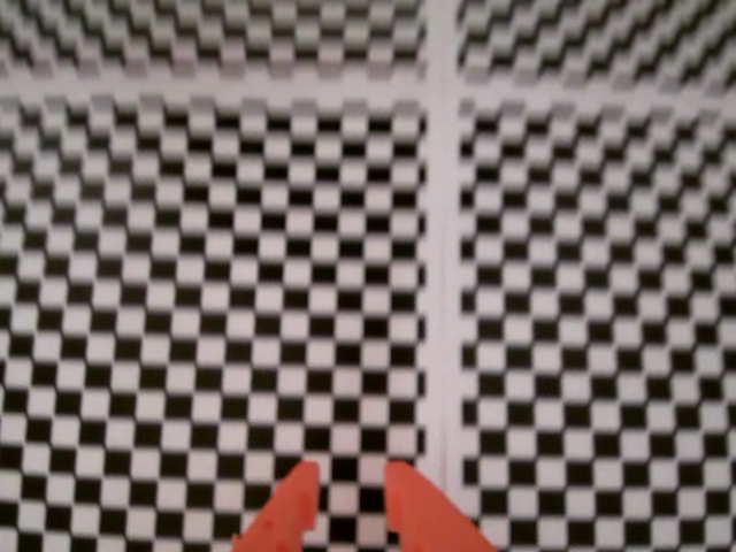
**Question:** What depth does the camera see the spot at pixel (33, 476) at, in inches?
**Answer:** 3.9

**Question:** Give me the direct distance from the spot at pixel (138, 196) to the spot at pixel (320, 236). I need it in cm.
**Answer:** 5.0

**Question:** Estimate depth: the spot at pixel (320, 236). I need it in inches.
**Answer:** 4.2

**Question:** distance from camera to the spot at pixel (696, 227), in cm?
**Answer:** 10.8

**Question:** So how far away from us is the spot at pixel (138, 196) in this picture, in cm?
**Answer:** 10.7

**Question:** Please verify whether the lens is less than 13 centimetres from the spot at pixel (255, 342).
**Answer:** yes

